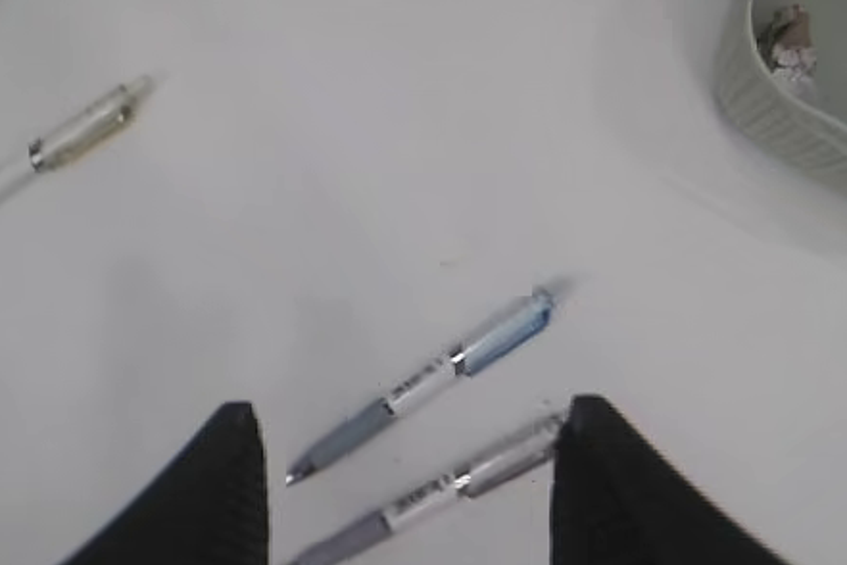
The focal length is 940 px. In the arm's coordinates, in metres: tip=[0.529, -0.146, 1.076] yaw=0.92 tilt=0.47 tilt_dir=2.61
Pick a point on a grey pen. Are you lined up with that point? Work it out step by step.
Grey pen: at (527, 314)
Going straight down, the gripper lands at: (432, 311)
Offset right in the image: about 0.041 m
Offset up in the image: about -0.001 m
Image right, in the arm's axes = (cos(yaw), sin(yaw)) = (cos(0.92), sin(0.92)) = (0.606, 0.796)
Image up, in the arm's axes = (-sin(yaw), cos(yaw)) = (-0.796, 0.606)
Move = offset right * image right + offset up * image up = 0.041 * (0.606, 0.796) + (-0.001) * (-0.796, 0.606) = (0.026, 0.032) m
New position = tip + move = (0.529, -0.146) + (0.026, 0.032) = (0.555, -0.114) m
Distance to move = sqrt(0.026^2 + 0.032^2) = 0.041 m
Lined up (within 0.02 m)? 0.041 >= 0.02, so no
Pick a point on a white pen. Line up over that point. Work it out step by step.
White pen: at (112, 112)
Going straight down, the gripper lands at: (432, 311)
Offset right in the image: about -0.146 m
Offset up in the image: about 0.091 m
Image right, in the arm's axes = (cos(yaw), sin(yaw)) = (cos(0.92), sin(0.92)) = (0.606, 0.796)
Image up, in the arm's axes = (-sin(yaw), cos(yaw)) = (-0.796, 0.606)
Move = offset right * image right + offset up * image up = -0.146 * (0.606, 0.796) + 0.091 * (-0.796, 0.606) = (-0.161, -0.061) m
New position = tip + move = (0.529, -0.146) + (-0.161, -0.061) = (0.368, -0.207) m
Distance to move = sqrt((-0.161)^2 + (-0.061)^2) = 0.172 m
Lined up already (within 0.02 m)? 0.172 >= 0.02, so no
